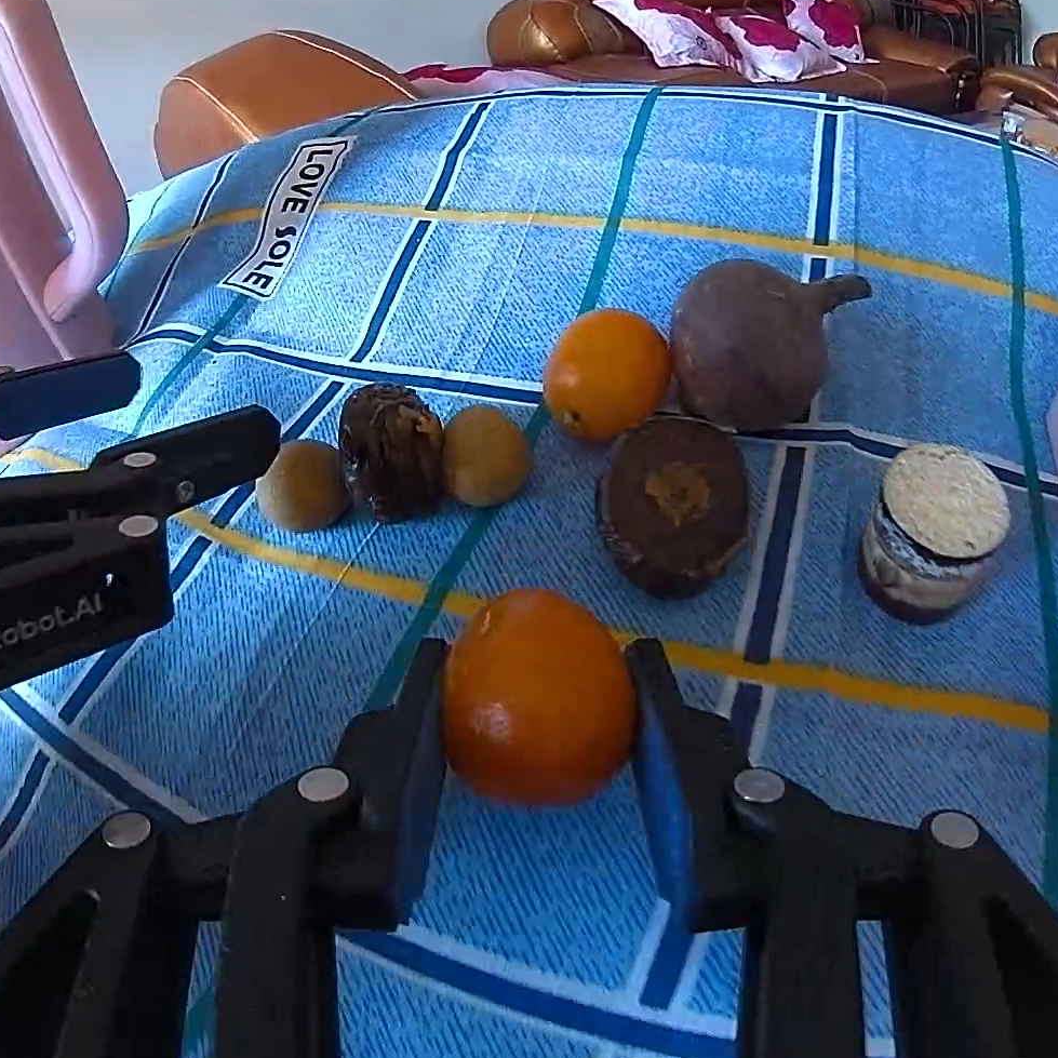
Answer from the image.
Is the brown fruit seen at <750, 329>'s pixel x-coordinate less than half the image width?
no
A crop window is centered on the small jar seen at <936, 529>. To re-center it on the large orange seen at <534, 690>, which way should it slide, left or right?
left
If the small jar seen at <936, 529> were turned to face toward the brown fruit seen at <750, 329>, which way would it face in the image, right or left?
left
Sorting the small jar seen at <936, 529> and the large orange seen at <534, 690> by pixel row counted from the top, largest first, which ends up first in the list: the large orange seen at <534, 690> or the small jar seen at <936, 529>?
the large orange
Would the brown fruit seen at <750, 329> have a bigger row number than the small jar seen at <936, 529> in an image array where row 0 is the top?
no
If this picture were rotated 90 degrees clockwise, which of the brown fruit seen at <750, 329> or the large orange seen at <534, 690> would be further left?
the large orange
